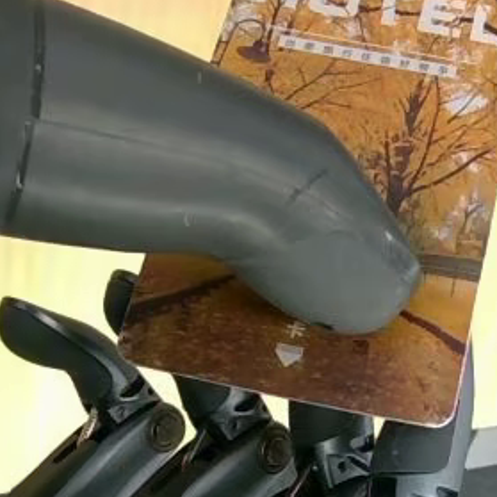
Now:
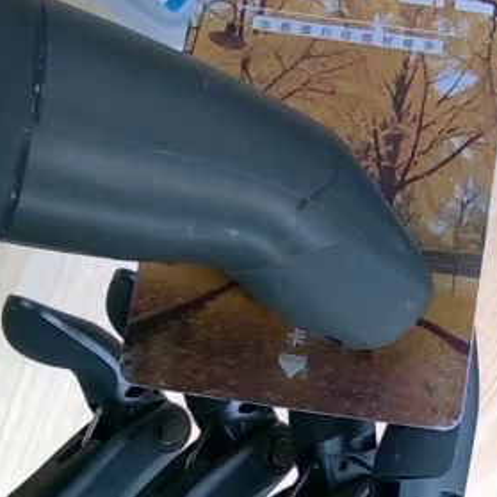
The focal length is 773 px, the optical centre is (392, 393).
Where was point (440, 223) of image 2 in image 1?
moved
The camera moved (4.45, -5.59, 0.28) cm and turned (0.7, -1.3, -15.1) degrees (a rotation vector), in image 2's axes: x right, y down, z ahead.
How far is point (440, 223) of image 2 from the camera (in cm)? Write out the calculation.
In image 1: it moved, so can't triangulate
Depth ≈ 12.6 cm
